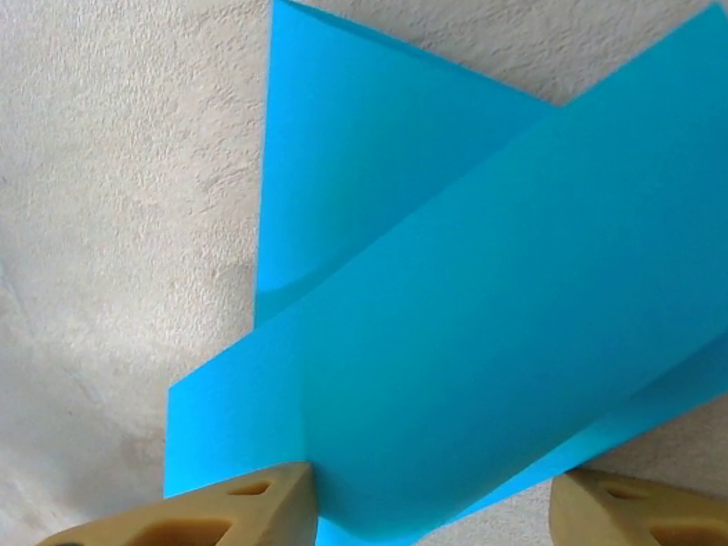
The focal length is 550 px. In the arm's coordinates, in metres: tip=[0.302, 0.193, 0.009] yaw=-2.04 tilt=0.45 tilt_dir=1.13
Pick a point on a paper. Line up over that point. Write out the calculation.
Paper: pixel (480, 293)
Going straight down, the gripper lands at: (442, 486)
Gap right in the image ≈ 0.008 m
Gap up in the image ≈ 0.041 m
Image right, in the arm's axes = (cos(yaw), sin(yaw)) = (cos(-2.04), sin(-2.04)) = (-0.452, -0.892)
Image up, in the arm's axes = (-sin(yaw), cos(yaw)) = (0.892, -0.452)
Move = gap right × image right + gap up × image up = 0.008 × (-0.452, -0.892) + 0.041 × (0.892, -0.452) = (0.033, -0.026) m
Goal = tip + move = (0.302, 0.193) + (0.033, -0.026) = (0.335, 0.167) m
Distance to move = √(0.033² + (-0.026)²) = 0.042 m
Lined up already (within 0.02 m)? 0.042 ≥ 0.02, so no
